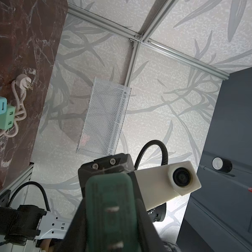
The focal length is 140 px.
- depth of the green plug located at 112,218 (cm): 7.3
